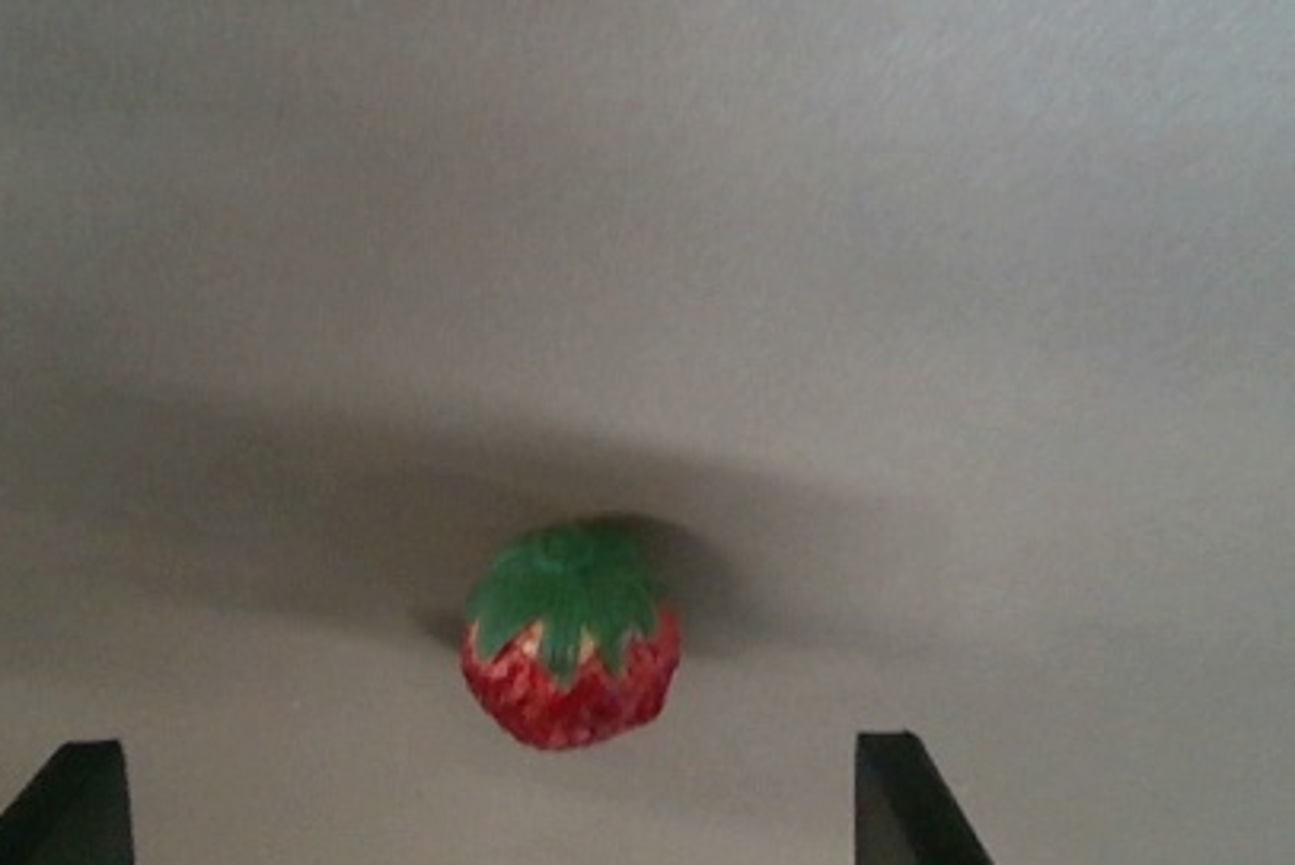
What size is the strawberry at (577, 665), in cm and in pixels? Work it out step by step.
Actual size: about 3.1 cm
Opposite edges: (527, 538), (607, 740)
Size in the image = sqrt((607 - 527)^2 + (740 - 538)^2) = 217 px
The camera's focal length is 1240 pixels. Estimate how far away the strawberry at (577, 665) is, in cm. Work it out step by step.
Distance = focal length * actual size / size in the image = 1240 * 3.1 / 217 = 17.7 cm
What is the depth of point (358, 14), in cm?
16.6
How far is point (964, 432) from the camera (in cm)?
18.5
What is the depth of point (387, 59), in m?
0.168
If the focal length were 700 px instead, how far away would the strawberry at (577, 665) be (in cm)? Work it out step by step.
Distance = focal length * actual size / size in the image = 700 * 3.1 / 217 = 10.0 cm
